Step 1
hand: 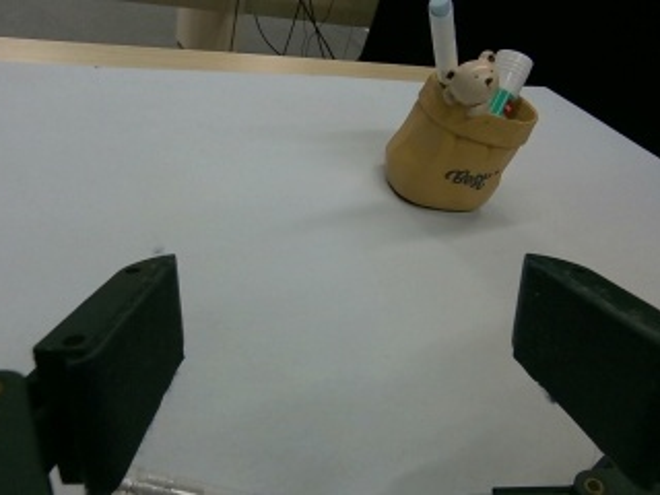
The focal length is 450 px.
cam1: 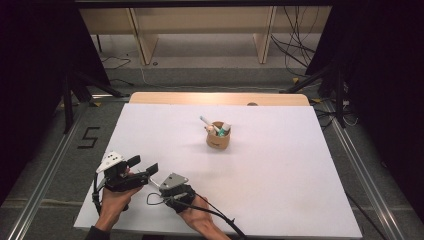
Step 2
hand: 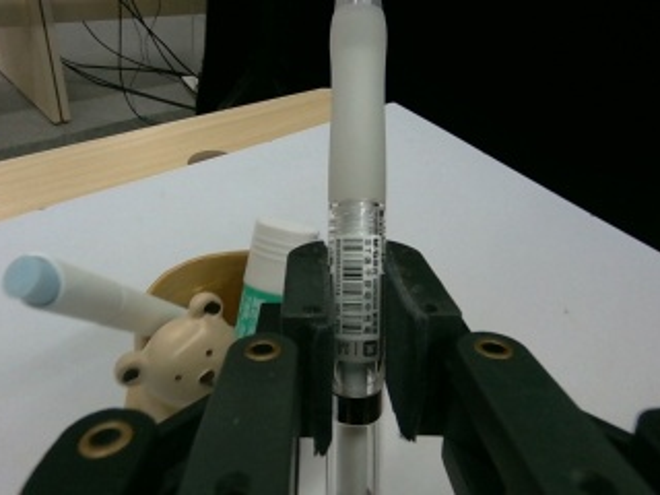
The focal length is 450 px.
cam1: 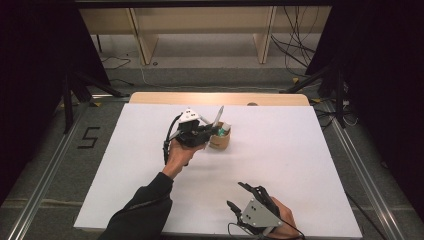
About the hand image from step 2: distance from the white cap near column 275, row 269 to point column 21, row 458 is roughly 0.137 m
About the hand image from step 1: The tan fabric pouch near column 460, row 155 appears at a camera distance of 0.293 m.
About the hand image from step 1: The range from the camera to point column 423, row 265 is 0.278 m.
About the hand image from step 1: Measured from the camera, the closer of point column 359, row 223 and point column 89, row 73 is point column 359, row 223.
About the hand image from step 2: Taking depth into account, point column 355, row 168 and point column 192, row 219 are 0.257 m apart.
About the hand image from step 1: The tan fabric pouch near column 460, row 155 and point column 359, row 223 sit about 0.079 m from each other.
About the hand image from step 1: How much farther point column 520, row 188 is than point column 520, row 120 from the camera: 0.077 m.
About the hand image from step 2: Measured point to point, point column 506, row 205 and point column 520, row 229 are 0.036 m apart.
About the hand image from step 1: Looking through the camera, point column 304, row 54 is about 2.076 m away.
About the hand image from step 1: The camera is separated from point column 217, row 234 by 0.245 m.
